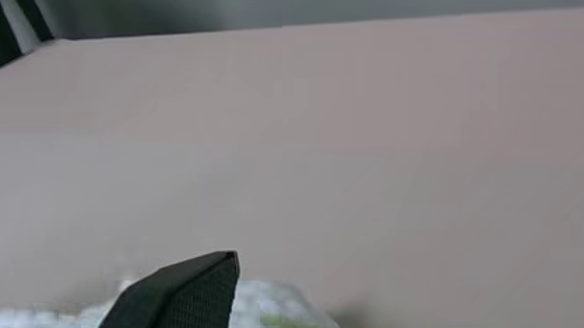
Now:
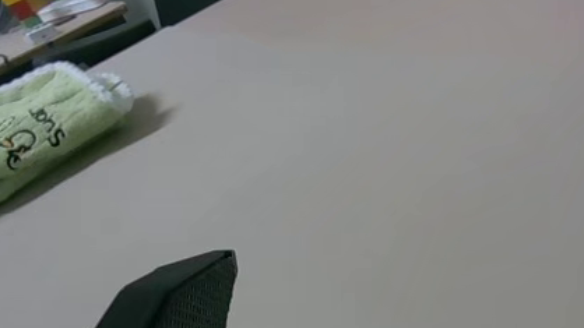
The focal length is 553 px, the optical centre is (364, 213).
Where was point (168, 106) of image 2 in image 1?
out of view
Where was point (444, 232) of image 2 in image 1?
hidden
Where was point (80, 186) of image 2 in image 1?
out of view
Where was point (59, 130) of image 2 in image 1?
out of view
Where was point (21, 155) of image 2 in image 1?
out of view
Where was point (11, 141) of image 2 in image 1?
out of view
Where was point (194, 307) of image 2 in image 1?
on the gripper
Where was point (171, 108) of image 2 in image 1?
out of view
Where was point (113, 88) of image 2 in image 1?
out of view
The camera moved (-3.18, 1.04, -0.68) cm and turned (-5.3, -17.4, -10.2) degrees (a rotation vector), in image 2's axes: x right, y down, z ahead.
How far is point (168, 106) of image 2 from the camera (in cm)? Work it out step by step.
In image 1: out of view, so can't triangulate
Depth by eye: about 49.3 cm
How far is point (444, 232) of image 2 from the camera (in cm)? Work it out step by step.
In image 1: hidden, so can't triangulate
Depth by eye: about 24.7 cm
